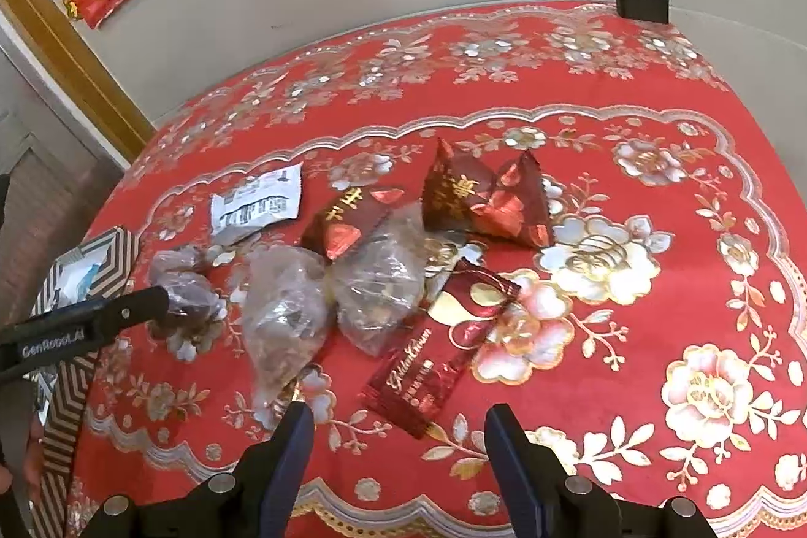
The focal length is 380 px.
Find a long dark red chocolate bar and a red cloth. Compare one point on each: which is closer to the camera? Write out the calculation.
Long dark red chocolate bar: at (417, 376), depth ≈ 16.5 cm
Red cloth: at (663, 348), depth ≈ 13.9 cm
Compare the depths: 13.9 < 16.5
Answer: red cloth
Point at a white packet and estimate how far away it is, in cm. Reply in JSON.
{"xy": [264, 202], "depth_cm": 25.2}
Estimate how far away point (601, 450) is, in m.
0.132
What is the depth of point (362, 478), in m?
0.159
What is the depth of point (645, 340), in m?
0.144
